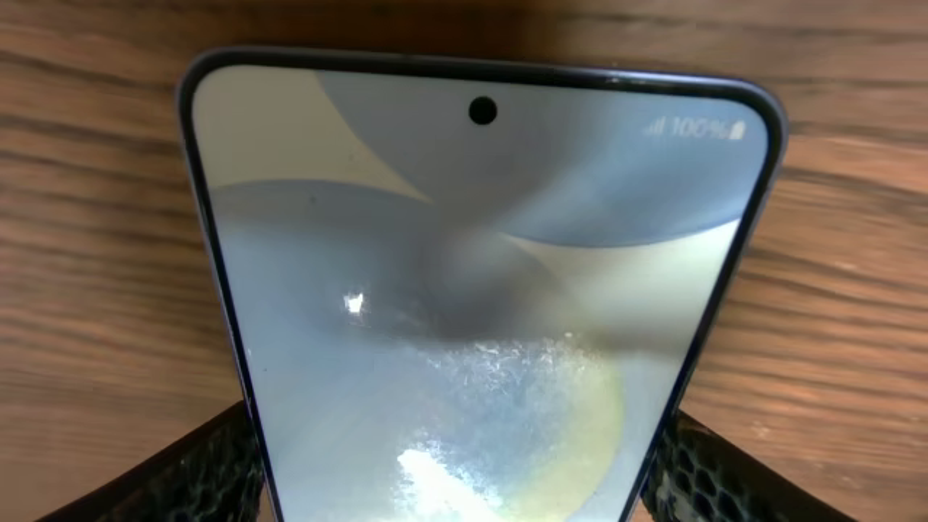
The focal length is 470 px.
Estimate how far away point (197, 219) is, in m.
0.081
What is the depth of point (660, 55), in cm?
6.5
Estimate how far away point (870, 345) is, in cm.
9.1
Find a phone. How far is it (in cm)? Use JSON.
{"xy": [479, 218], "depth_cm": 6.4}
